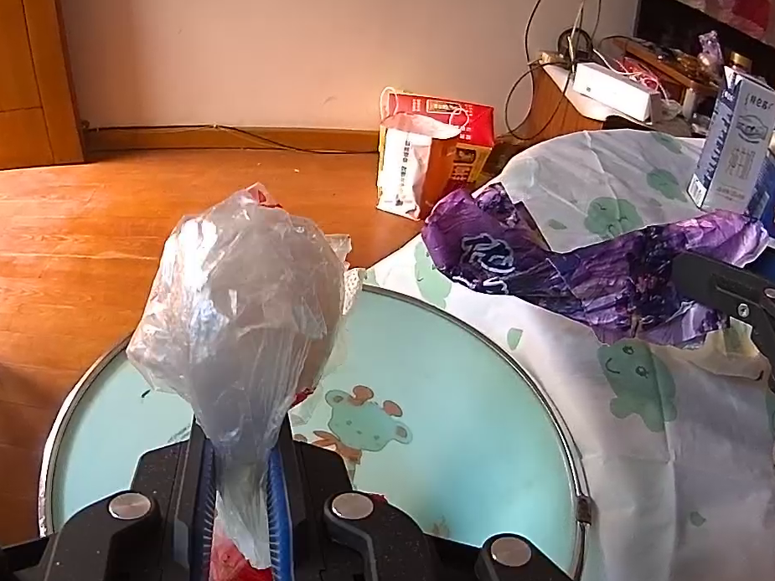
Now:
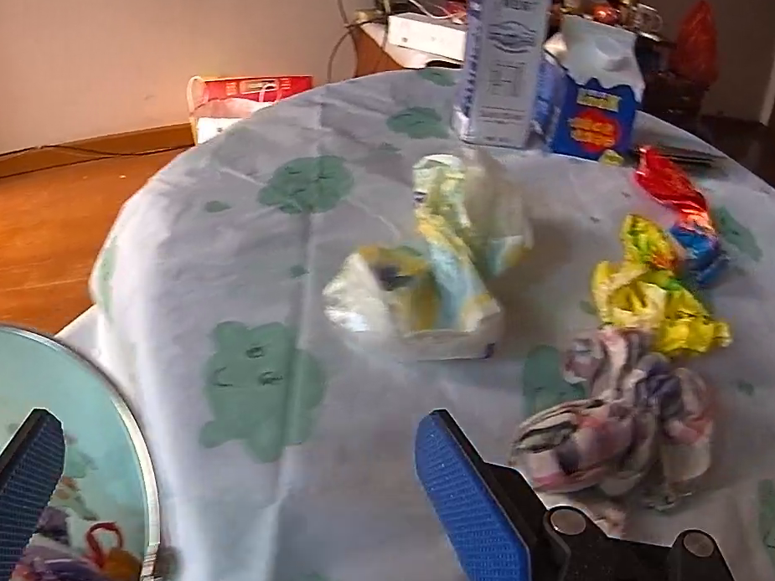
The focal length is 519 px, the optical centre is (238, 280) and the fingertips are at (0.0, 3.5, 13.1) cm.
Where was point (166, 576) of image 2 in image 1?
[588, 520]
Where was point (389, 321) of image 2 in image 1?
[713, 342]
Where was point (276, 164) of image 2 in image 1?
[588, 198]
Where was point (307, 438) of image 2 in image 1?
[674, 418]
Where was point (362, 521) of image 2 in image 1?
[710, 480]
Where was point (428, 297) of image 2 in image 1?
[728, 329]
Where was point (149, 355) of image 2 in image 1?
[547, 342]
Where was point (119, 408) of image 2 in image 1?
[524, 383]
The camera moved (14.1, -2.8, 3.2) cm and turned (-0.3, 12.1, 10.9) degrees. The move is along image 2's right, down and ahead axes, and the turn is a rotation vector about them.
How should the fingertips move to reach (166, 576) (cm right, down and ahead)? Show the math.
In image 1: (588, 520)
Lens distortion: too large to triangulate
Depth ≈ 14.8 cm
Right of the camera ≈ -2.4 cm
Down from the camera ≈ 9.6 cm
Offset = (right, down, depth) − fingertips = (-2.4, 9.6, 14.8) − (0.0, 3.5, 13.1) = (-2.4, 6.1, 1.7) cm
If I closed now, would that point be between the fingertips? no
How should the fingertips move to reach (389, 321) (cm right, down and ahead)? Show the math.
In image 1: (713, 342)
Lens distortion: too large to triangulate
Depth ≈ 19.0 cm
Right of the camera ≈ 5.7 cm
Down from the camera ≈ 1.5 cm
Offset = (right, down, depth) − fingertips = (5.7, 1.5, 19.0) − (0.0, 3.5, 13.1) = (5.7, -2.0, 5.9) cm
If I closed now, would that point be between the fingertips? no
